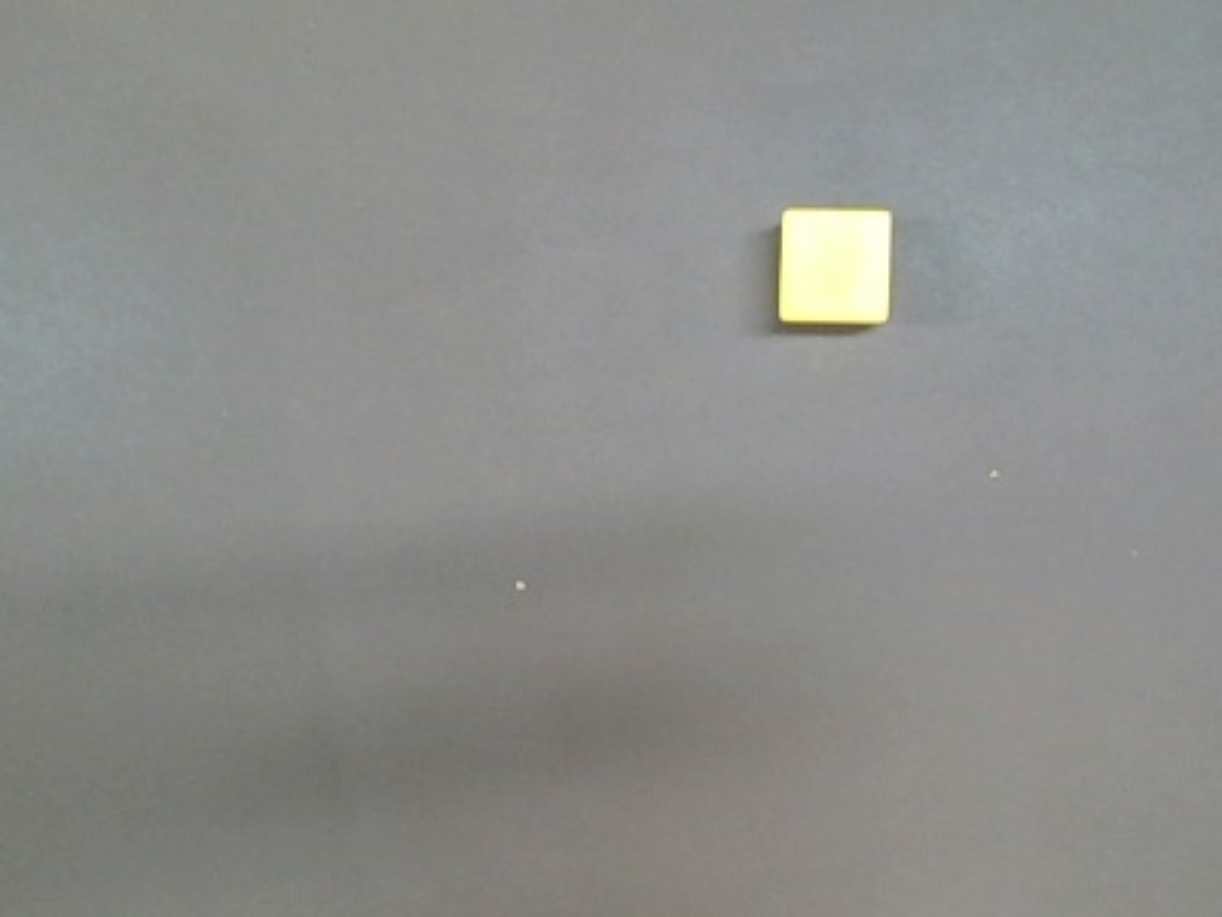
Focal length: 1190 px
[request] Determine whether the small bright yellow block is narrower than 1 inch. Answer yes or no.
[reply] no
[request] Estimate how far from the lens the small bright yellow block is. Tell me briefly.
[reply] About 21 inches from the camera.
